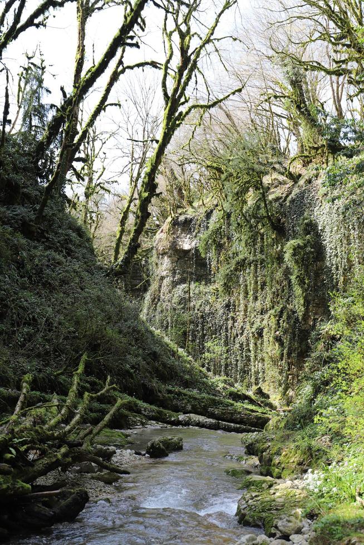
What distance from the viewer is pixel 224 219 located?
61.1 feet

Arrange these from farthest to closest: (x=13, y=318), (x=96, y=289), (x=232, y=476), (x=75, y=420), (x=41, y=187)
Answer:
1. (x=41, y=187)
2. (x=96, y=289)
3. (x=13, y=318)
4. (x=232, y=476)
5. (x=75, y=420)

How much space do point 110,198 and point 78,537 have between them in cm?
2918

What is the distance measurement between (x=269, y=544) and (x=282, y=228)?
14.3 metres

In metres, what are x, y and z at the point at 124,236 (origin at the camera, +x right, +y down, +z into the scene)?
(-4.22, -2.67, 29.47)

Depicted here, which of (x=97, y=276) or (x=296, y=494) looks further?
(x=97, y=276)

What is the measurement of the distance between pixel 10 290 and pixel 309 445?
21.4 feet

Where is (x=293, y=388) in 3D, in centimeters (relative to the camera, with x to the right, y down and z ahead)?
(417, 436, 1510)

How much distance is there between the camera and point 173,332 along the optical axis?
21.8 meters

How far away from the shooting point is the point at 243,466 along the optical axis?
6.78 metres

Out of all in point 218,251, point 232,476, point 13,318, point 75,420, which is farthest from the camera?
point 218,251

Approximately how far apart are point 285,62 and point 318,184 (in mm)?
4710

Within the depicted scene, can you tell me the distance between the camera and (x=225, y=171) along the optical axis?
17.7 metres

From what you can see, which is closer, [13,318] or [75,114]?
[13,318]

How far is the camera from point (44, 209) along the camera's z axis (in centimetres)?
1290

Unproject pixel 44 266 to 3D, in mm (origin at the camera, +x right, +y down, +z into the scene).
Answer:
(-3738, -159, 10961)

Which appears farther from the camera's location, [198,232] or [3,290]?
[198,232]

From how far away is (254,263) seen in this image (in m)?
17.7

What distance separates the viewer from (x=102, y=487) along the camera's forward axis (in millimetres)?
4895

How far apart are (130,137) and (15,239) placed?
43.8ft

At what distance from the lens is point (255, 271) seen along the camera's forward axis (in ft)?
57.8

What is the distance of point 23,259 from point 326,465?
8.48m

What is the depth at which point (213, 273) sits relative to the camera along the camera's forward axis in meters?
21.6
